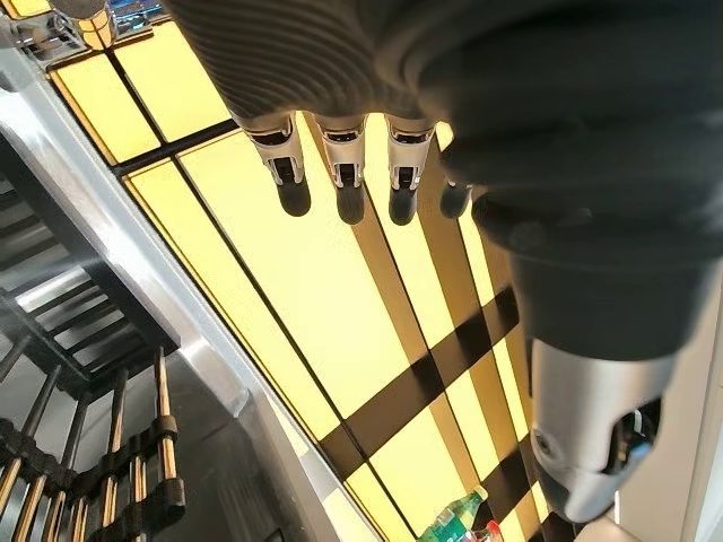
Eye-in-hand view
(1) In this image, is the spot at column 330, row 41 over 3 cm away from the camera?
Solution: Yes
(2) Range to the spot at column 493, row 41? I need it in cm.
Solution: 4.9 cm
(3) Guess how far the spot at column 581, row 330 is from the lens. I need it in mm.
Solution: 64 mm
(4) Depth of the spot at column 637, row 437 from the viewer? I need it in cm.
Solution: 7.1 cm
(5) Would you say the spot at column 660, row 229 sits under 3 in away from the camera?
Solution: Yes
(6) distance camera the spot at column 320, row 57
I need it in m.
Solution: 0.067 m
